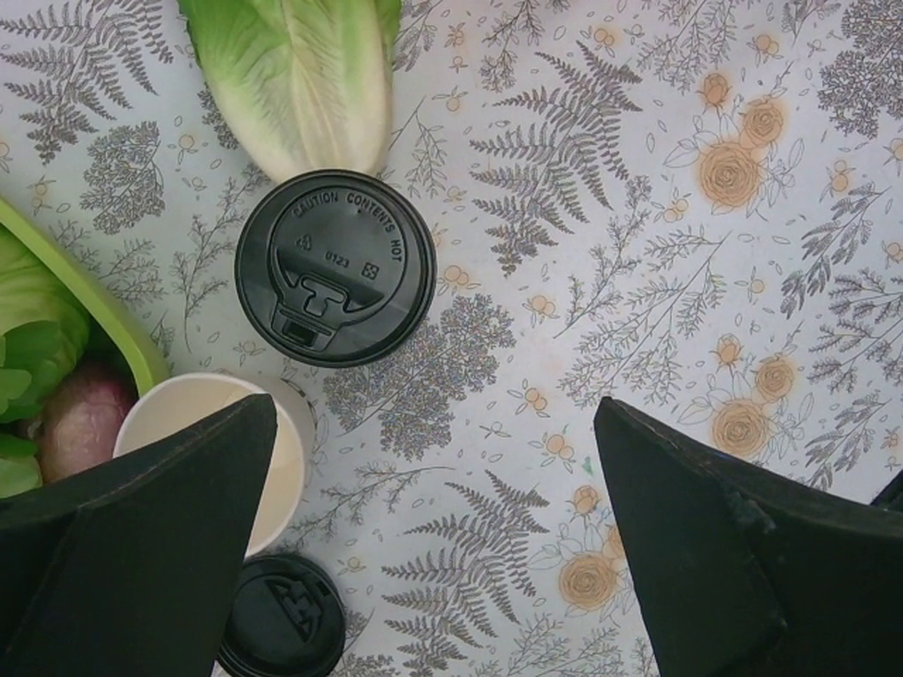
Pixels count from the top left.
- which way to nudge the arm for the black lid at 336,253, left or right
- Left
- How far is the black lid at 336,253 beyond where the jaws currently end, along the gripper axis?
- Approx. 10.3 cm
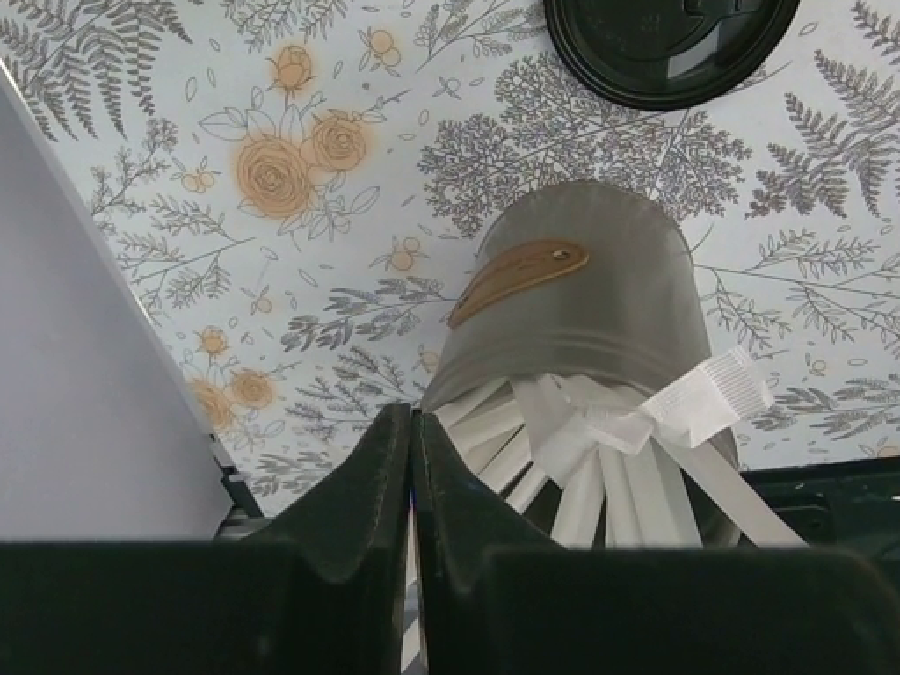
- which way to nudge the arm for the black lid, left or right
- Right
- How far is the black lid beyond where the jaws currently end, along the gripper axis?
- Approx. 18.9 cm
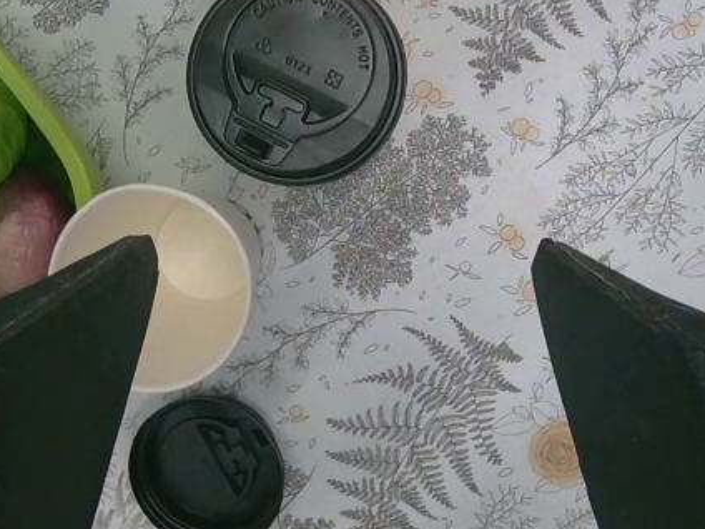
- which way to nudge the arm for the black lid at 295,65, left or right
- Left
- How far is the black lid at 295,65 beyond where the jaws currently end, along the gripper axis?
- Approx. 11.7 cm
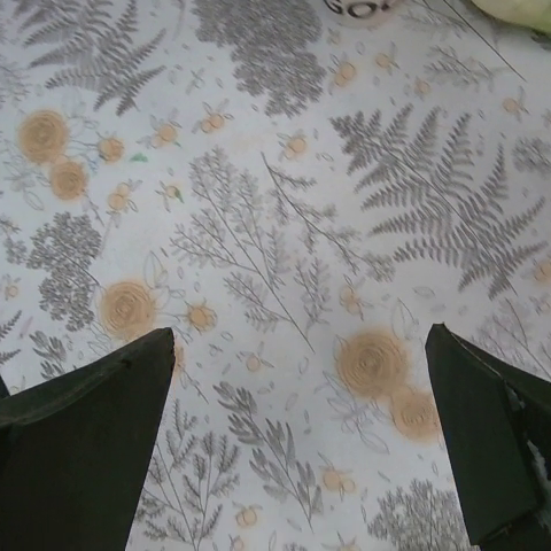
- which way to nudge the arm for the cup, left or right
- Right
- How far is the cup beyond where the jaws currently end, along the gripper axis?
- Approx. 25.0 cm
